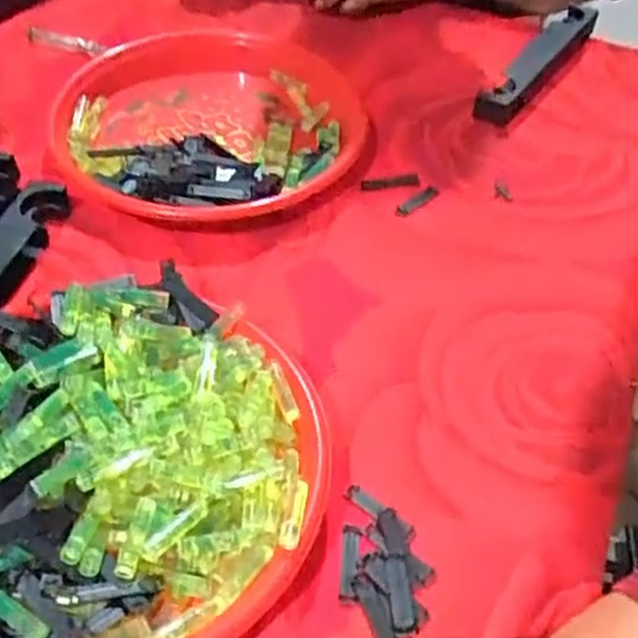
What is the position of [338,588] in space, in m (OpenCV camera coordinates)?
(0.010, 0.140, 0.400)

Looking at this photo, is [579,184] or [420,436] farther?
[579,184]

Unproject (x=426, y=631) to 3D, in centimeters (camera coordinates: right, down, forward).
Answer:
(5.4, 15.8, 39.2)

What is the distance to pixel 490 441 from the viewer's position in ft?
1.536

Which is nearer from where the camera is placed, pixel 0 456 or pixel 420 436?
pixel 0 456

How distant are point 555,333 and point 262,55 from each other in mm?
361

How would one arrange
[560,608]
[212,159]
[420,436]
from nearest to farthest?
1. [560,608]
2. [420,436]
3. [212,159]

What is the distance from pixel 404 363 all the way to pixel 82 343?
19.8cm

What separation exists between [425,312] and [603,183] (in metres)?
0.223

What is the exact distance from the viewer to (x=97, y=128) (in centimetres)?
65.6

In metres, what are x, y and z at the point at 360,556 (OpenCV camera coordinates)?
(0.022, 0.128, 0.415)

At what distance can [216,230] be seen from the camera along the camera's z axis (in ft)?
1.878

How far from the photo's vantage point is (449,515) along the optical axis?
0.434 meters

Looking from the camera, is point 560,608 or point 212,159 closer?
point 560,608

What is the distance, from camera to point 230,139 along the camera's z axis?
649 mm

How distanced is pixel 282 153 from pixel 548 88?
27.4 centimetres

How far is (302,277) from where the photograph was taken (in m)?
0.542

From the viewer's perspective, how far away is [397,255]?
0.569 m

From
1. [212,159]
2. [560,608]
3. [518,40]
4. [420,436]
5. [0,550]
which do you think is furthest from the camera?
[518,40]

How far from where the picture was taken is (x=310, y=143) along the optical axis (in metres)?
0.647

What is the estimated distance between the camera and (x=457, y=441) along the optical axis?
465mm

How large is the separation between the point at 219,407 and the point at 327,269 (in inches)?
6.13

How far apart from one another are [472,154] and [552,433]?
264 millimetres
